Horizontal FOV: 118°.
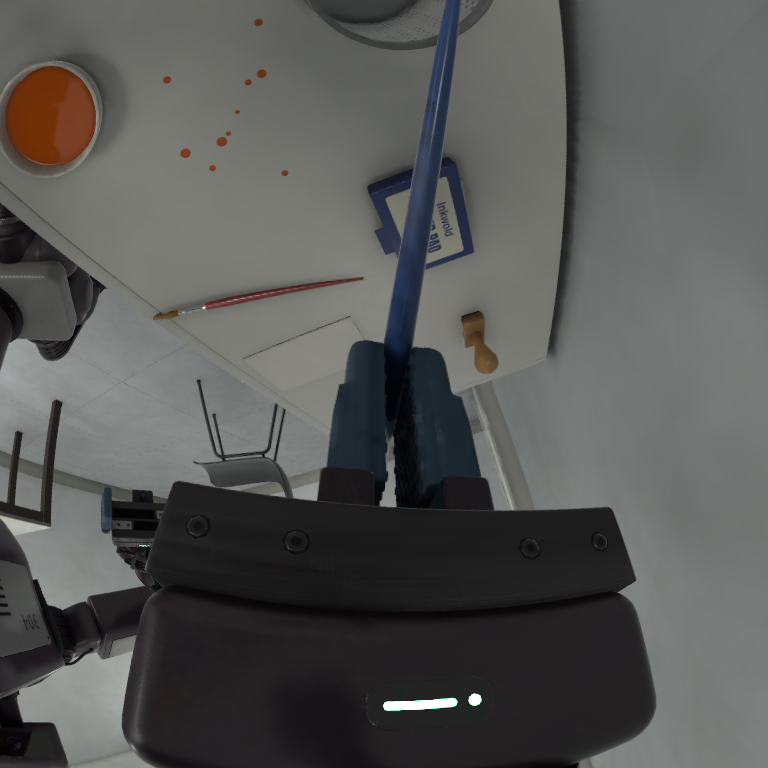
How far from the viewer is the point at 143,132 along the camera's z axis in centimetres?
18.0

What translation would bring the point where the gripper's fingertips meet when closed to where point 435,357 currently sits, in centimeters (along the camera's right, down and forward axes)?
(1.4, -0.9, -1.6)

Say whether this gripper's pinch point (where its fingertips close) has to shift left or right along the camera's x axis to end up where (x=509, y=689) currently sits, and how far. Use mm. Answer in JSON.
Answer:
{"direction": "right", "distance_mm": 18}

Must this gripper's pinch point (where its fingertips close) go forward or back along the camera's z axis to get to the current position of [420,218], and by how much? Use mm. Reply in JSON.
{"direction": "back", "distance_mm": 34}

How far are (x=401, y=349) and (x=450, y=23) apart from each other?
4.07 inches

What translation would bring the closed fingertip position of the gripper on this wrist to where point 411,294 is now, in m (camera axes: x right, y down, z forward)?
(0.006, -0.027, -0.023)

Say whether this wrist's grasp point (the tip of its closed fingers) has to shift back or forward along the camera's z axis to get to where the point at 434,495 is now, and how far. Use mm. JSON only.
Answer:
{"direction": "back", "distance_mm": 47}

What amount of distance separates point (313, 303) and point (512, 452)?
5.636 ft

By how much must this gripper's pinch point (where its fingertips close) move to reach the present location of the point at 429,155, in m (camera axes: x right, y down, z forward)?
(0.011, -0.064, -0.042)

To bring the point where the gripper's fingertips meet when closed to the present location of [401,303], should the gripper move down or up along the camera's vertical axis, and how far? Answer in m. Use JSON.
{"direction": "up", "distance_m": 0.025}

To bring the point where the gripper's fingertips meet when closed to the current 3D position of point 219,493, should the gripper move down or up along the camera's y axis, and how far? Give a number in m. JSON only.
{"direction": "down", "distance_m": 0.019}

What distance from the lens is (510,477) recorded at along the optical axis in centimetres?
182.4

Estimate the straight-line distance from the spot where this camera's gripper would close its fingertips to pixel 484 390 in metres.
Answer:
2.000

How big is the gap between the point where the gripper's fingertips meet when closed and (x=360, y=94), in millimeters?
215

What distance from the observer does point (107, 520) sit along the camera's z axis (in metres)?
0.336

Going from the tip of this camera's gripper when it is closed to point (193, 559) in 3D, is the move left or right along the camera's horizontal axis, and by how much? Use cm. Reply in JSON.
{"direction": "left", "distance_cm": 3.3}

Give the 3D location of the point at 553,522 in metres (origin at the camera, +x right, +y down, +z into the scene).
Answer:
(0.035, 0.029, 0.068)

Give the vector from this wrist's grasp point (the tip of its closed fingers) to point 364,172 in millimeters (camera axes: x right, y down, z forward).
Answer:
(-17, -169, 134)

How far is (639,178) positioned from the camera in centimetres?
20.4
